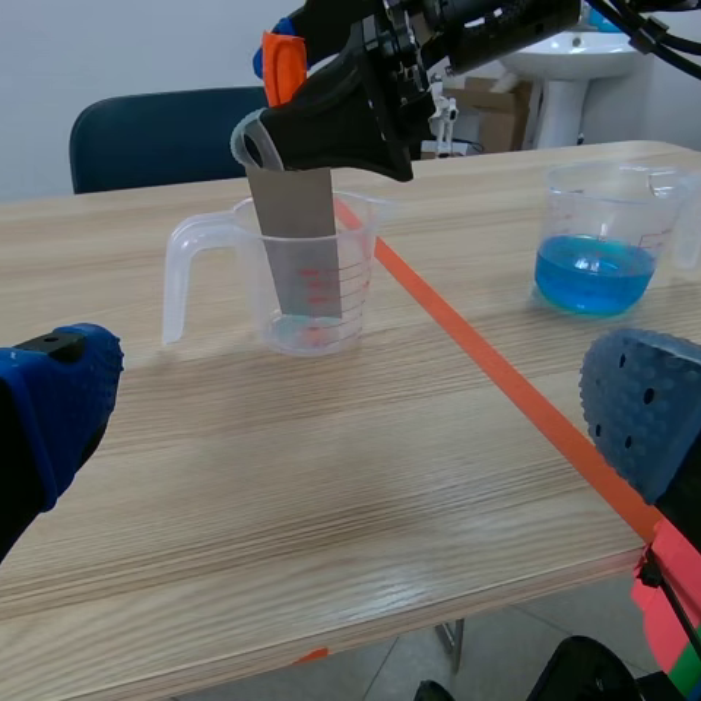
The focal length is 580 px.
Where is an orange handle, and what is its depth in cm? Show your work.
Position in the image: (282, 62)
Endpoints: (261, 70), (305, 68)
Size in the image = √((305 − 261)² + (70 − 68)²) = 44 px
Real size ≈ 2.5 cm
Depth = focal length × real size ÷ size in the image = 580 × 2.5 ÷ 44 = 33.0 cm
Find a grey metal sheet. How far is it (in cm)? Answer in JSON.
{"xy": [292, 241], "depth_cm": 30.4}
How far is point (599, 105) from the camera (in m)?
2.387
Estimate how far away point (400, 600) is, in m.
0.225
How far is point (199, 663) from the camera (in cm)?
20.5
